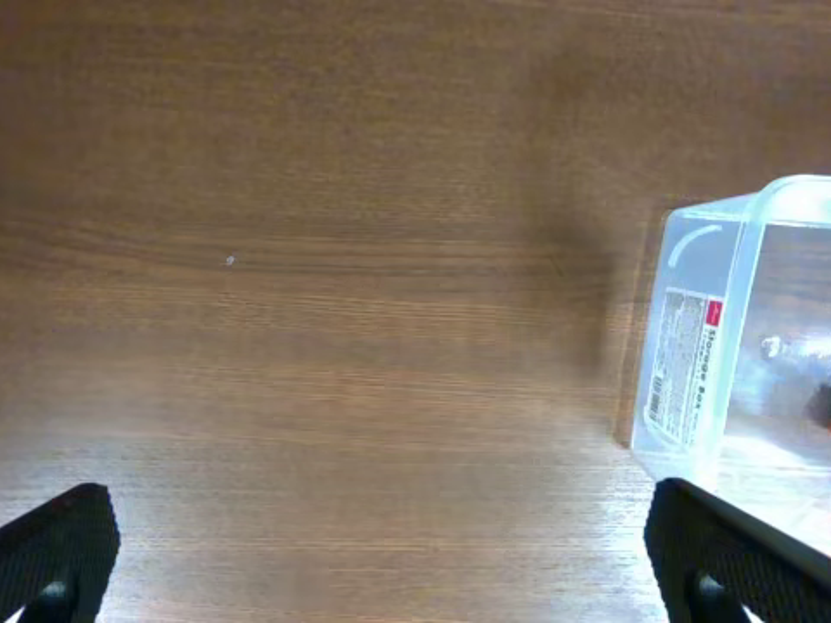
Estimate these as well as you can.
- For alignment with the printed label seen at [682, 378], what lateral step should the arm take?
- 0.156 metres to the right.
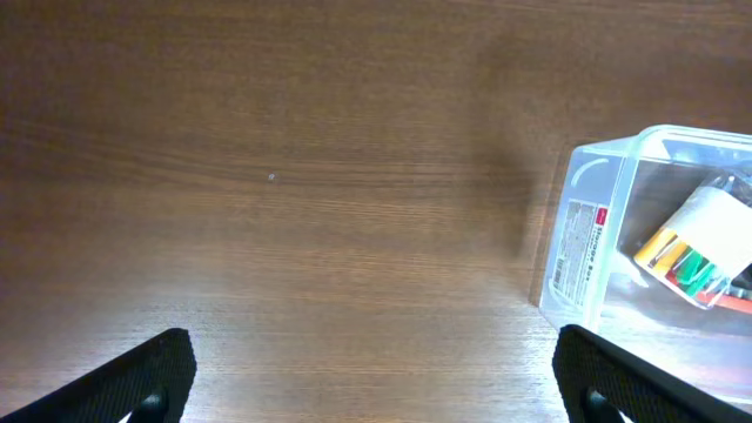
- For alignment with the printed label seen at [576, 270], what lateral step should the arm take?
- 0.154 metres to the right.
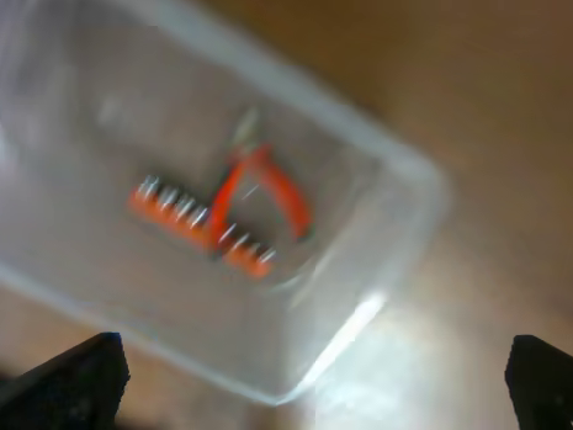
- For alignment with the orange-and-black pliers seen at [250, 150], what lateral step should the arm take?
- 0.050 metres to the left.
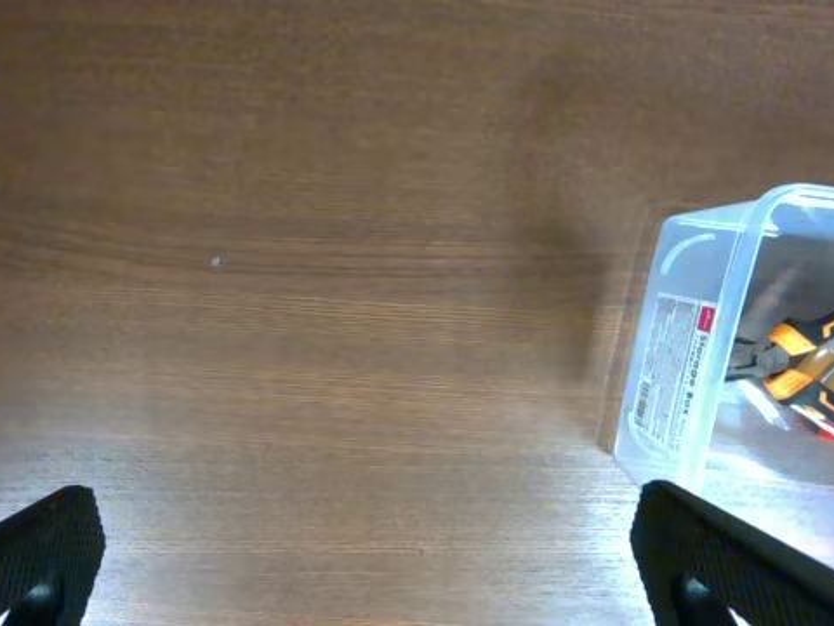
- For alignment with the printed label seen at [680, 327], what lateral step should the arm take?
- 0.162 metres to the right.
